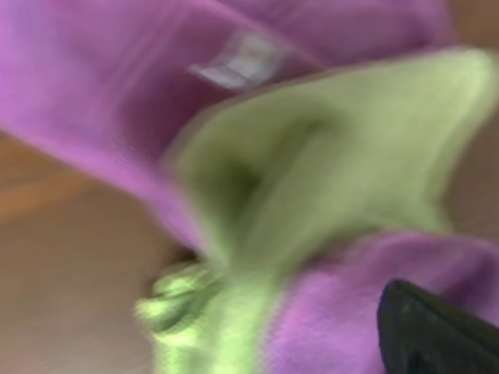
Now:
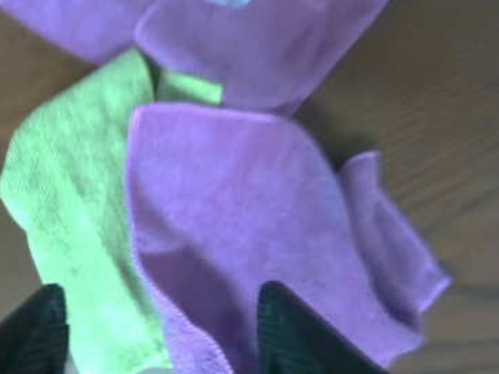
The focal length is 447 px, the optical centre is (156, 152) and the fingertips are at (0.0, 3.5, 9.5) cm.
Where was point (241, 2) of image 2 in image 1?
[242, 77]
